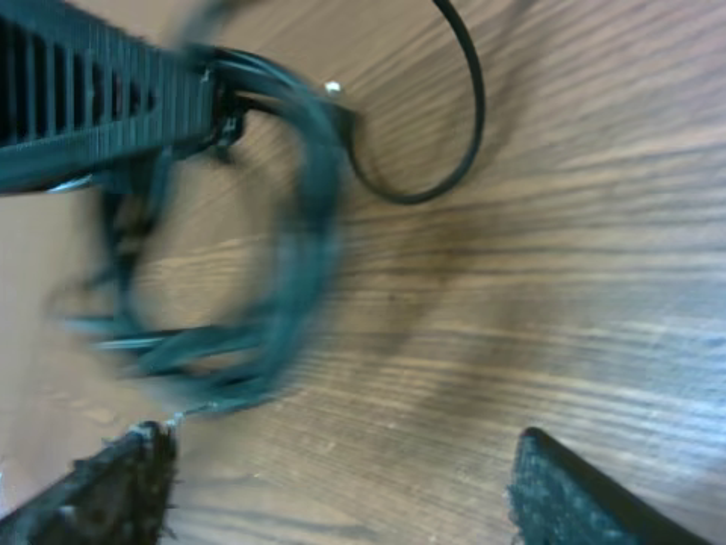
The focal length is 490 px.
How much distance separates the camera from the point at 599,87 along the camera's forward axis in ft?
0.669

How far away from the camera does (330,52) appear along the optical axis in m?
0.377

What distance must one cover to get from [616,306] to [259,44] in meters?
0.440

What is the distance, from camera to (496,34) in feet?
0.837

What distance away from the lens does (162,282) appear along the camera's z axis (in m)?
0.492

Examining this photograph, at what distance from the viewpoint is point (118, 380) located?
19.70 inches

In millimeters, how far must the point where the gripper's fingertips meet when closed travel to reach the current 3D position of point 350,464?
160

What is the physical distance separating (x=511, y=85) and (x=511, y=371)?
13.7 cm

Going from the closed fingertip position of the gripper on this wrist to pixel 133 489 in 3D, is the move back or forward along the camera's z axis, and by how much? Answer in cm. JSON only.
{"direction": "back", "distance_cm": 2.1}

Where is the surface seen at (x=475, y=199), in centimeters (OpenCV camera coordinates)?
(5.3, -3.5, 23.4)

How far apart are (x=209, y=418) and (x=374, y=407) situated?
16.4 centimetres

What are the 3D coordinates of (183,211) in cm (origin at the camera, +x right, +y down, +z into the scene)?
(-18.6, -6.4, 50.6)

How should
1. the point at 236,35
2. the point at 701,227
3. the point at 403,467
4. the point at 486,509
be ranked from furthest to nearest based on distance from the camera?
the point at 236,35, the point at 403,467, the point at 486,509, the point at 701,227

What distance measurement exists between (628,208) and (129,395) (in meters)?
0.457

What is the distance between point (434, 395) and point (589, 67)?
0.157 meters

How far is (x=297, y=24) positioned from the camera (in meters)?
0.436

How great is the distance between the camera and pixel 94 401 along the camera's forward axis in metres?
0.540

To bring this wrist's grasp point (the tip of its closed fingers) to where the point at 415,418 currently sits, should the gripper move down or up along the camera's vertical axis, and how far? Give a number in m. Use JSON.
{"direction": "down", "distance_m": 0.032}

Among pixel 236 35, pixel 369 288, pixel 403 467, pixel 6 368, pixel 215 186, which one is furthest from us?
pixel 6 368

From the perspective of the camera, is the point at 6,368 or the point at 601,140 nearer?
the point at 601,140

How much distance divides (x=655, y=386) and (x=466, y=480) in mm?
80

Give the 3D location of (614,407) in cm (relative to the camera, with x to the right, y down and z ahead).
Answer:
(8.5, 4.6, 16.7)

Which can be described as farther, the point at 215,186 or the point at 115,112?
the point at 215,186

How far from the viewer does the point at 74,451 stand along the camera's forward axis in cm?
53.7

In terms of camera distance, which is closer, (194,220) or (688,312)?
(688,312)

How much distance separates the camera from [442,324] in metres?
0.228

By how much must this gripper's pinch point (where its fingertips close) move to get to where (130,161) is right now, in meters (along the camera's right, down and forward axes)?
(-0.069, -0.069, 0.055)
